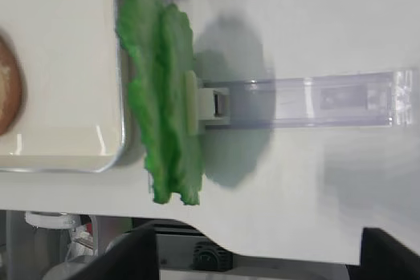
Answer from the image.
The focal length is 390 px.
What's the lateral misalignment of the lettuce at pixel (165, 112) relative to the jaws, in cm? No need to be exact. left by 4
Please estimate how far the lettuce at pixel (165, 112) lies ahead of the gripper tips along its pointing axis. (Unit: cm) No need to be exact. 8
